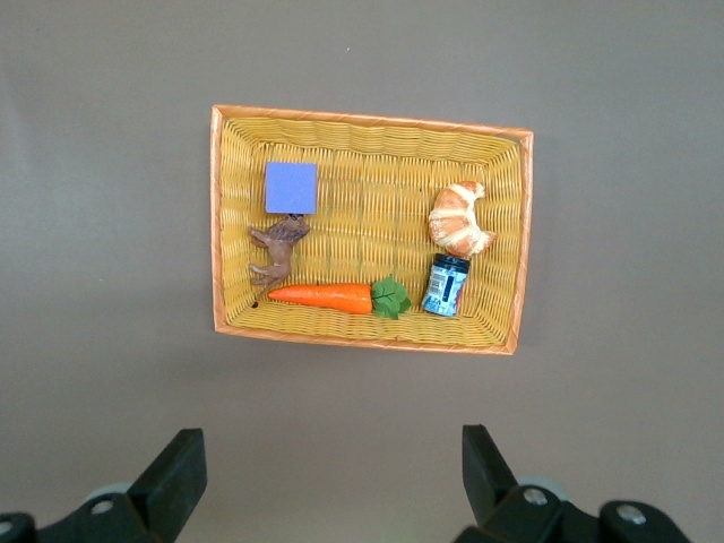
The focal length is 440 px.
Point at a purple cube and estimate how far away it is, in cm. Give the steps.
Position in the image: (290, 180)
Edge pixels: (266, 188), (316, 188)
Size in the image = 316 - 266 = 50 px
Actual size ≈ 6.0 cm
Depth = focal length × actual size / size in the image = 440 × 6.0 / 50 = 52.8 cm
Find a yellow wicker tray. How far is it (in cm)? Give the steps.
Position in the image: (382, 166)
Edge pixels: (211, 219), (527, 243)
Size in the image = √((527 - 211)² + (243 - 219)²) = 317 px
Actual size ≈ 39.0 cm
Depth = focal length × actual size / size in the image = 440 × 39.0 / 317 = 54.1 cm
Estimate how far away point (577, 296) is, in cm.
60.7
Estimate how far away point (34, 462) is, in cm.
63.1
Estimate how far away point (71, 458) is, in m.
0.631
